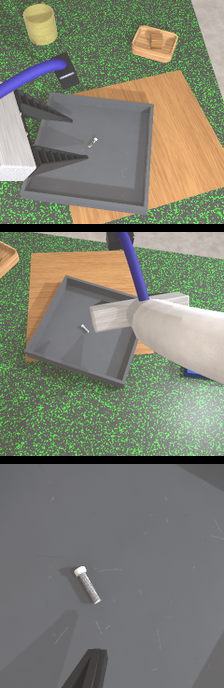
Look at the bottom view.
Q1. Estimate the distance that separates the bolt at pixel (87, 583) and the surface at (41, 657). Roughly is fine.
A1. The distance is about 6 centimetres.

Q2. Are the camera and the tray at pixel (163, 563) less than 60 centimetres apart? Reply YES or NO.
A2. YES

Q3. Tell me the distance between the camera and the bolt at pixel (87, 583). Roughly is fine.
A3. It's 32 centimetres away.

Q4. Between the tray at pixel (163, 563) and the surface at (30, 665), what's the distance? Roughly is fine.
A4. roughly 11 centimetres

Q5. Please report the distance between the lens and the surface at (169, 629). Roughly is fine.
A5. About 32 centimetres from the camera.

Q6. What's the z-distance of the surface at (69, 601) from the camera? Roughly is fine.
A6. Somewhere near 33 centimetres.

